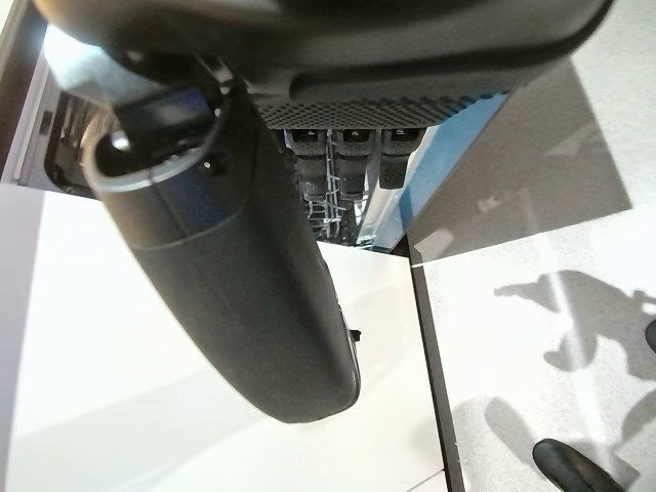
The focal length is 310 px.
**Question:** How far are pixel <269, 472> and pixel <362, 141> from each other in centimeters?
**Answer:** roughly 41.5cm

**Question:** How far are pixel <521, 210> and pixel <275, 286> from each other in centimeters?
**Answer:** roughly 79.2cm

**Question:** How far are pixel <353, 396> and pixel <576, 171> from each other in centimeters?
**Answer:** roughly 77.4cm

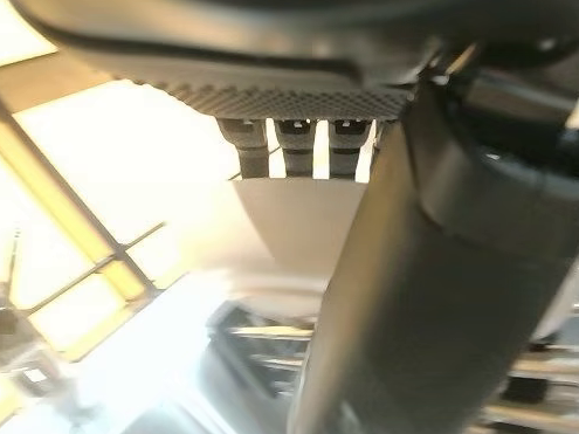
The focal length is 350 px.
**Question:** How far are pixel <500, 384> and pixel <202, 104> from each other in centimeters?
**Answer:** roughly 8.5cm

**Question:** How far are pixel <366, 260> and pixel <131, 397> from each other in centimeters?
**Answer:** roughly 26.2cm

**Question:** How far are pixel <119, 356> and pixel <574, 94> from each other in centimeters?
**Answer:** roughly 30.5cm

